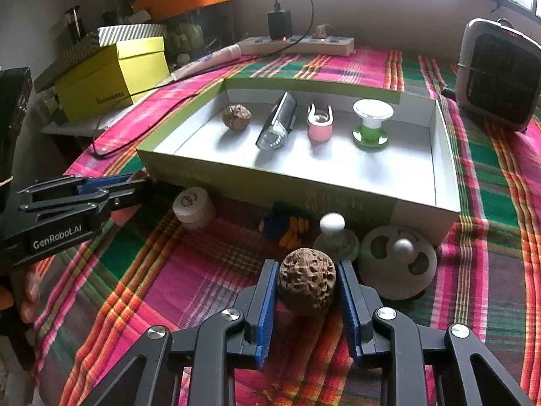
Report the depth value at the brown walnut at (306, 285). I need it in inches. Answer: 4.0 inches.
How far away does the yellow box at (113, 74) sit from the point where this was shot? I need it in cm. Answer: 30.2 centimeters.
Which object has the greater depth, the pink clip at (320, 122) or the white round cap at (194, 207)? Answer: The pink clip.
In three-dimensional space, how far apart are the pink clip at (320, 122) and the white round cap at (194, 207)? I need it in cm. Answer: 13.2 centimeters.
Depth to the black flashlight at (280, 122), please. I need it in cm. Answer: 19.6 centimeters.
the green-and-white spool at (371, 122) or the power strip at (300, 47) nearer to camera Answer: The green-and-white spool.
